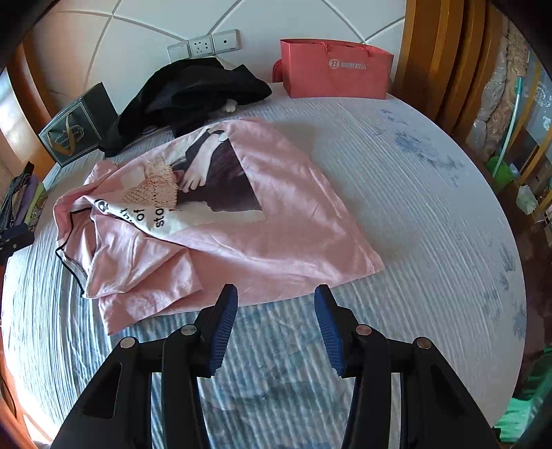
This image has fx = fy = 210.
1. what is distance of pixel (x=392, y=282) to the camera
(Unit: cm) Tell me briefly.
That's 21.7 cm.
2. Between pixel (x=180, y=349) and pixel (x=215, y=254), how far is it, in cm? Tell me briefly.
approx 17.7 cm
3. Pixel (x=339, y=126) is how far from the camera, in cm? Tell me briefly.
That's 37.1 cm.
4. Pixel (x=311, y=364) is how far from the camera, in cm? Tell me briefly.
About 18.2 cm.
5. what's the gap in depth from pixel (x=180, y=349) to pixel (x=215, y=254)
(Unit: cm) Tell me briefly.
by 17.3 cm
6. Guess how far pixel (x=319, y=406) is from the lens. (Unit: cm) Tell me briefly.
Close to 15.8 cm.
